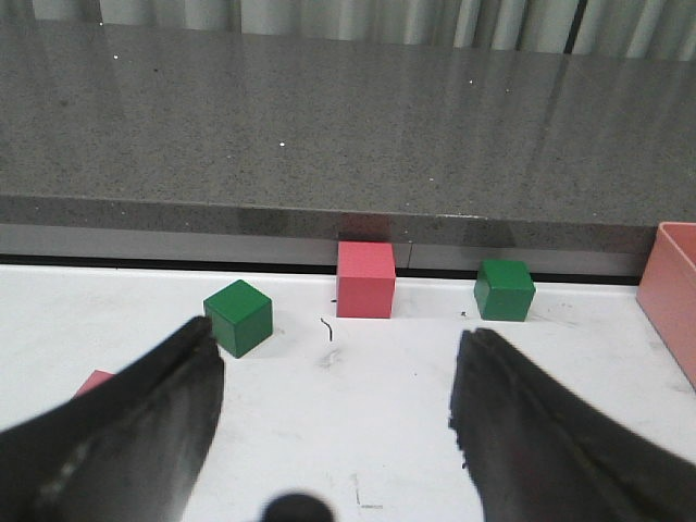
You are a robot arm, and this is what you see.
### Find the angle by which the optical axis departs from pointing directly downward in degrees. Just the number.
51

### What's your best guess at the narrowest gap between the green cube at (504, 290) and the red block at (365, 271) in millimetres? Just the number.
98

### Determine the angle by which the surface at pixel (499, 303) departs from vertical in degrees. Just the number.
1

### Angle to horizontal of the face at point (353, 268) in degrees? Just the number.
1

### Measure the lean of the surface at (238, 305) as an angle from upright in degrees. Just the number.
89

